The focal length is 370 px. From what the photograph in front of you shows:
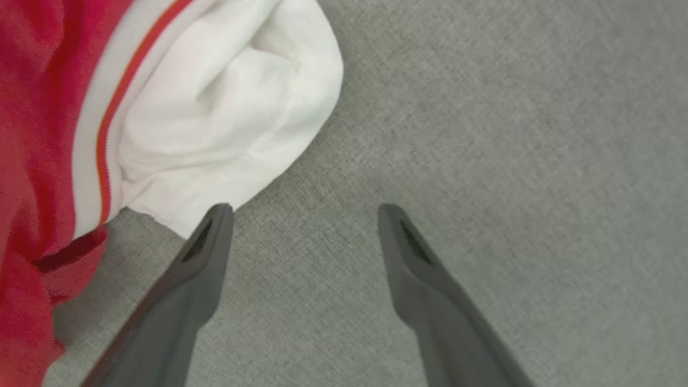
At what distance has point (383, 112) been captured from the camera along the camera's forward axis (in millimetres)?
147

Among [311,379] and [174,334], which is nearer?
[174,334]

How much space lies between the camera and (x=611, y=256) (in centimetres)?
19.2

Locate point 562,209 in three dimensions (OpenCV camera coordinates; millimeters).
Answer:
(100, 7, 178)

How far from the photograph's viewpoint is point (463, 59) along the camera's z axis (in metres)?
0.15

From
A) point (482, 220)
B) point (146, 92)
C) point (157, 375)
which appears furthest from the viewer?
point (482, 220)

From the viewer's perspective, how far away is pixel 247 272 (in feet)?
0.49

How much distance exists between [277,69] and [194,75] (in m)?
0.03

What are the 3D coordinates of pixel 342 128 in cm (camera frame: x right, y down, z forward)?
(-0.1, -2.6, 14.5)

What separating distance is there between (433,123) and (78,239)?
0.486 feet

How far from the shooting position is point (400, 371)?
179 mm

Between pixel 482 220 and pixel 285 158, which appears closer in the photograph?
pixel 285 158

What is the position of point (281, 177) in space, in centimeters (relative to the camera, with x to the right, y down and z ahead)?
(-2.5, -0.6, 14.3)

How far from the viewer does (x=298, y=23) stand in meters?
0.12

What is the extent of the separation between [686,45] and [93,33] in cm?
25.0

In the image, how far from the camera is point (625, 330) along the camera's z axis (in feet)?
0.68

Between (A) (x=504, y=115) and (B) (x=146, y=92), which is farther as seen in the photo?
(A) (x=504, y=115)

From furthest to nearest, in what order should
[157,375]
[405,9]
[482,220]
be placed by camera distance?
[482,220] > [405,9] > [157,375]

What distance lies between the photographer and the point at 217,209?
0.10m

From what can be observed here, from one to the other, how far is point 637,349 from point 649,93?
0.14m

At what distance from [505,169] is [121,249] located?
0.546 feet

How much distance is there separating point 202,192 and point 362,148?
0.215 feet

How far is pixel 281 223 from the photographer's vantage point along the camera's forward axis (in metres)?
0.15
